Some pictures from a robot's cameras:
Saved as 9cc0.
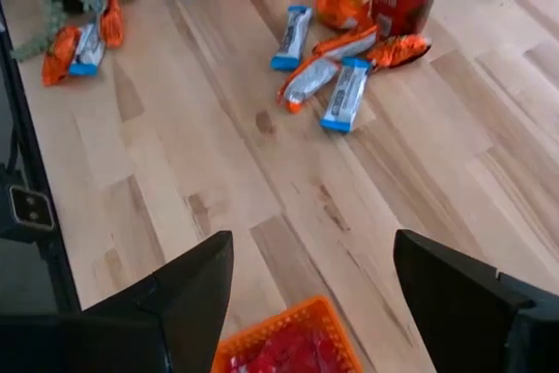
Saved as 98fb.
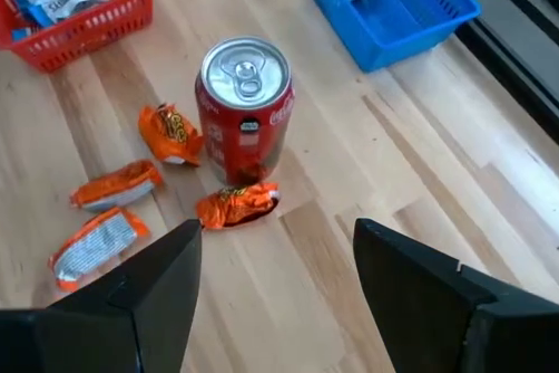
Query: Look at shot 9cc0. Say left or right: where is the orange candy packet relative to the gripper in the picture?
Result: right
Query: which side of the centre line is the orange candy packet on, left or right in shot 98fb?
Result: left
